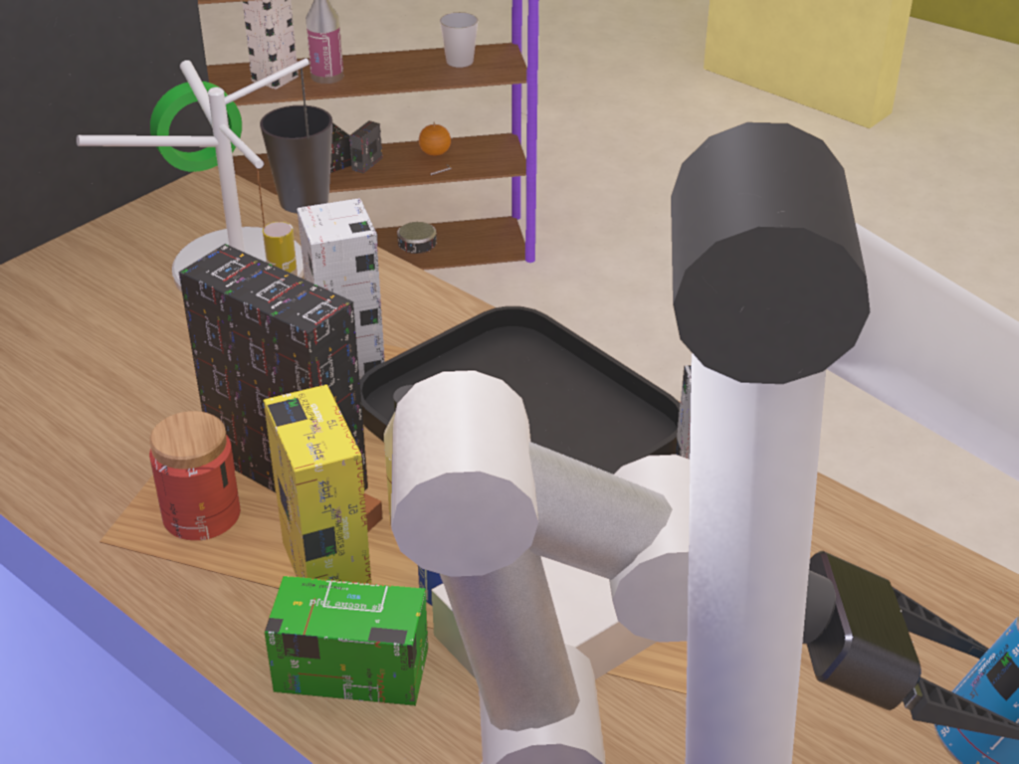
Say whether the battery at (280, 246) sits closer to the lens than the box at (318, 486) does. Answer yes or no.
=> no
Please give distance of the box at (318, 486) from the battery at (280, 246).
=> around 44 cm
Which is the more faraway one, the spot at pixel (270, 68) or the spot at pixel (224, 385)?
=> the spot at pixel (270, 68)
